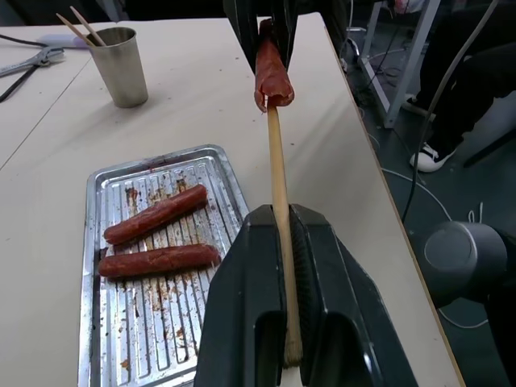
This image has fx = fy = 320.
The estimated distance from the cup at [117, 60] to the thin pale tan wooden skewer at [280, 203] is fifteen inches.
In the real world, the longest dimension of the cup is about four inches.
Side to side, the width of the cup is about two inches.
